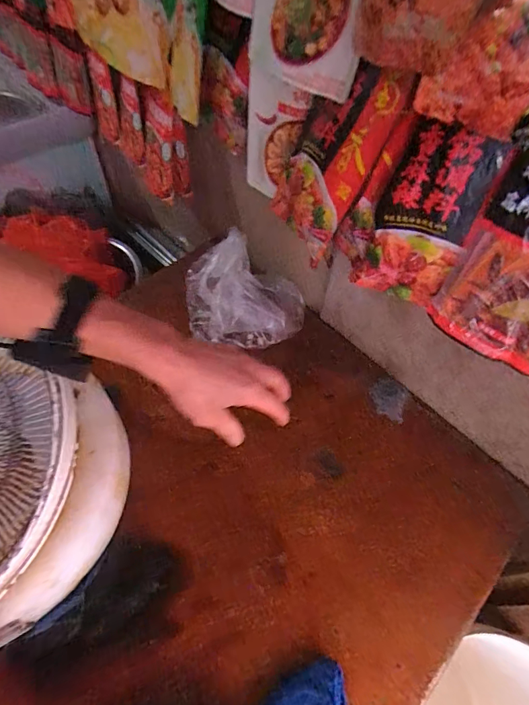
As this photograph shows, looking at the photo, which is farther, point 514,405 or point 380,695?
point 514,405

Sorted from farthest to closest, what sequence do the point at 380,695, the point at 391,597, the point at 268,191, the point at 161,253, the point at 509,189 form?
the point at 161,253 > the point at 268,191 > the point at 391,597 > the point at 380,695 > the point at 509,189

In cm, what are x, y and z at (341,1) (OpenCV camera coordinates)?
(8.0, -36.5, 40.4)

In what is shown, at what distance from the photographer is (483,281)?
0.42 m

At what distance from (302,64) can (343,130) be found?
0.08 meters

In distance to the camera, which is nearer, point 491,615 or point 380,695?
point 380,695

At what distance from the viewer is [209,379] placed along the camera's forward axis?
37.3 centimetres

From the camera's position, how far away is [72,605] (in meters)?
0.53

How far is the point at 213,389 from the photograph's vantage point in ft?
1.23

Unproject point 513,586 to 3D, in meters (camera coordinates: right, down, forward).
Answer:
(0.402, 0.377, 0.633)

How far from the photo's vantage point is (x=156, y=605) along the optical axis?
0.54 meters

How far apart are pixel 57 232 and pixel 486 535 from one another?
1.11 m

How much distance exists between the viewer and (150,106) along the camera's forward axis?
757 mm

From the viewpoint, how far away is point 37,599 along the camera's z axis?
0.47 meters

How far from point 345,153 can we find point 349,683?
0.65 metres

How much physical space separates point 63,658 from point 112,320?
0.48 meters

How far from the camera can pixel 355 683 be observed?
1.640 feet

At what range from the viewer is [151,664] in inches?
19.90

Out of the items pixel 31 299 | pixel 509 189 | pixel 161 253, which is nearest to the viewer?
pixel 31 299

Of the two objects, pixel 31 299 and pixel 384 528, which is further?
pixel 384 528

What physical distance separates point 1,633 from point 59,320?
399 millimetres

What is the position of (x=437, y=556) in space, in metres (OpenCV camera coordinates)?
(0.261, 0.306, 0.590)

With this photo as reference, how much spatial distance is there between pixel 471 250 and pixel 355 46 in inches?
9.68
